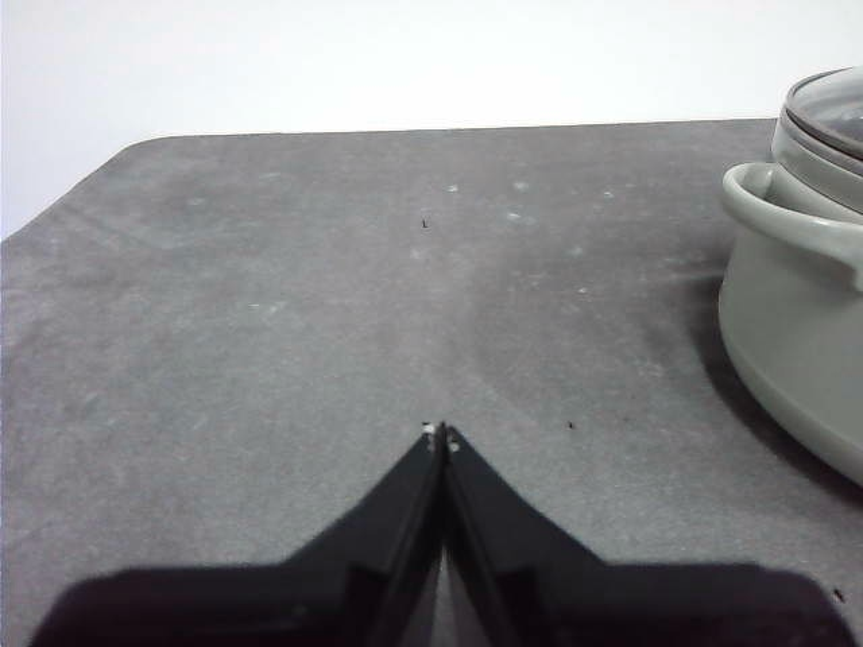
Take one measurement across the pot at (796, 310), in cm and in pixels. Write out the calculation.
Physical size ≈ 16.7 cm
Opposite edges: (790, 86), (790, 434)
Size in pixels = 434 − 86 = 348 px
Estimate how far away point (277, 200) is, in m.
0.575
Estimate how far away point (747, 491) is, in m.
0.273
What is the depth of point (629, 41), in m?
0.714
